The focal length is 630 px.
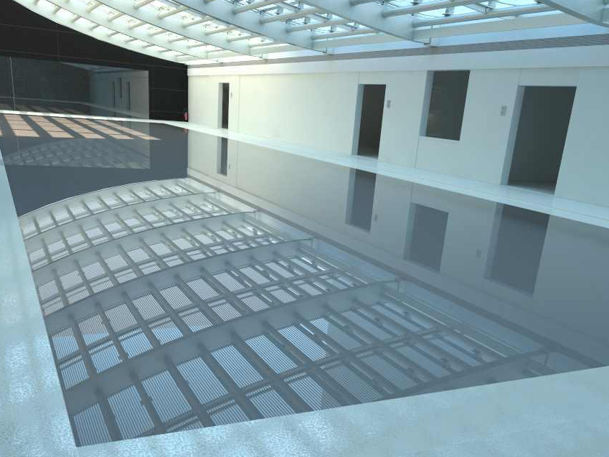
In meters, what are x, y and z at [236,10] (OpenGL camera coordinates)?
(-2.13, 6.70, -21.32)

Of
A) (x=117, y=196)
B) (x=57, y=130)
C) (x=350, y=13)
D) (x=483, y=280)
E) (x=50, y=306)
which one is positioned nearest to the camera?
(x=50, y=306)

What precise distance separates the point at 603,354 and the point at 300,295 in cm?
233

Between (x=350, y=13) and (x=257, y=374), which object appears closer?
(x=257, y=374)

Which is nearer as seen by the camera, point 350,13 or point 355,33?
point 350,13

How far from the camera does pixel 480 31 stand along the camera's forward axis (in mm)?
15272

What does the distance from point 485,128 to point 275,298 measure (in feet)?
41.0

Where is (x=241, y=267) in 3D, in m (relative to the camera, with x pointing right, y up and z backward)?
(-0.59, -0.37, -5.94)

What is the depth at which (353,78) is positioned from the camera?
2217 cm

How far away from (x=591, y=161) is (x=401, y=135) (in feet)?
23.2

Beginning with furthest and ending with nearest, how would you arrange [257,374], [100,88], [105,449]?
1. [100,88]
2. [257,374]
3. [105,449]

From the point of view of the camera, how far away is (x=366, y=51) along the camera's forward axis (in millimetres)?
21330

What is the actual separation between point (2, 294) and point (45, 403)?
1890 millimetres

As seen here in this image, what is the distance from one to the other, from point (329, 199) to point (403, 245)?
3590 millimetres

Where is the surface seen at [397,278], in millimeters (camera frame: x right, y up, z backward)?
(890, -470, -5975)

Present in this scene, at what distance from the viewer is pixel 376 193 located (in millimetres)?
12467

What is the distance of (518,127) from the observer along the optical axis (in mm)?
16923

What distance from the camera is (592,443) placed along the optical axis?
2855 millimetres

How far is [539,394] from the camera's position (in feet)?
11.4

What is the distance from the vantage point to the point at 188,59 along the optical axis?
3690 cm

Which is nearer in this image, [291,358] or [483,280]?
[291,358]

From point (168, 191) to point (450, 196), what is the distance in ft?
18.5

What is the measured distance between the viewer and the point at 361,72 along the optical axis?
2172 cm
